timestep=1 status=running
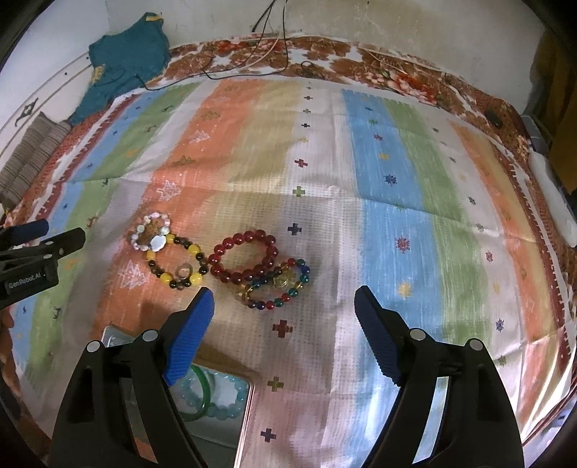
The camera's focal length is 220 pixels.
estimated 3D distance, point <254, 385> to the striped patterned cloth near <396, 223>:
25.9 cm.
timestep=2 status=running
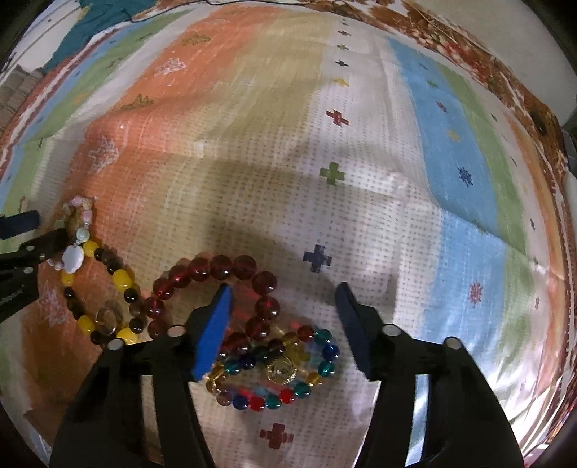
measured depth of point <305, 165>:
14.1 cm.
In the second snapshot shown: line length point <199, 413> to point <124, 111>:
25.4 cm.
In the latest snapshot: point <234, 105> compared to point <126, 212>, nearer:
Point <126, 212>.
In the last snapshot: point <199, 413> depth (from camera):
9.3 cm.
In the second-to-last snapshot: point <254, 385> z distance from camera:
17.5 cm.
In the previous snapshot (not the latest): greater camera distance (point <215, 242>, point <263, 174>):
Point <263, 174>.
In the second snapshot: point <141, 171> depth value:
13.2 cm.
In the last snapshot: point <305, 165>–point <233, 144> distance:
5.2 cm.
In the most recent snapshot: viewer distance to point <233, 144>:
14.2 cm.
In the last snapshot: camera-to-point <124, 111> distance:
14.4 cm.
